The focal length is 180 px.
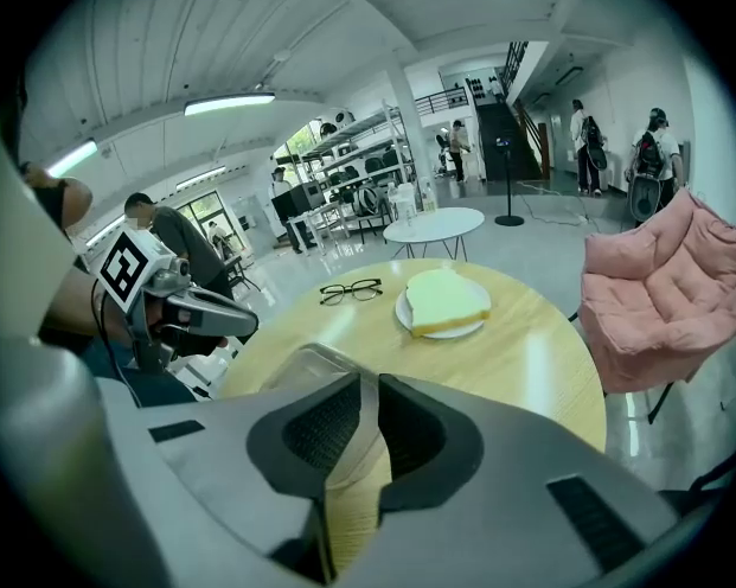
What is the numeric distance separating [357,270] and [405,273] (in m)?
0.147

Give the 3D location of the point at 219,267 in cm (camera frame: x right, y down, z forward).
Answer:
(-102.1, -17.5, 102.7)

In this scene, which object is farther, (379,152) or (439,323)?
(379,152)

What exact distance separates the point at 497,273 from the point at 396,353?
25.1 centimetres

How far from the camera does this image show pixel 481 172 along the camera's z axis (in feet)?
11.068

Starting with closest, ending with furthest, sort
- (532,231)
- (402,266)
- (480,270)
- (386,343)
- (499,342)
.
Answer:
(499,342) < (386,343) < (480,270) < (402,266) < (532,231)

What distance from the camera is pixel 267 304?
7.552ft

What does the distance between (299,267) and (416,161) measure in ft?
8.715

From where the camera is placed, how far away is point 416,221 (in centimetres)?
88.3

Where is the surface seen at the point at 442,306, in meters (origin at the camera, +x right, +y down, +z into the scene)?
(0.107, 0.018, 0.246)

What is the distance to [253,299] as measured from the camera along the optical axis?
263.1 cm

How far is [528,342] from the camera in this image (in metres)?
0.184

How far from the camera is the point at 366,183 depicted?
2881 mm

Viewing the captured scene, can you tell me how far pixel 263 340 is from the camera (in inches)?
14.10

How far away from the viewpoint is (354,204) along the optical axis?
7.932 ft

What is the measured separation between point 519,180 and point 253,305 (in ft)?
18.742

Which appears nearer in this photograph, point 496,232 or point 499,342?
point 499,342

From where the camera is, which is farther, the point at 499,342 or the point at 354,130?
the point at 354,130

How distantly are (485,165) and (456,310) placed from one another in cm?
484.7

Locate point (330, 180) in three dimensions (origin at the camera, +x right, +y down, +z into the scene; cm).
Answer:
(-73.6, -217.3, 305.8)

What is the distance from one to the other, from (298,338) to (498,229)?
2577 millimetres

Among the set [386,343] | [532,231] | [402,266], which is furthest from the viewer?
[532,231]

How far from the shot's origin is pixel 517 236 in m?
1.669
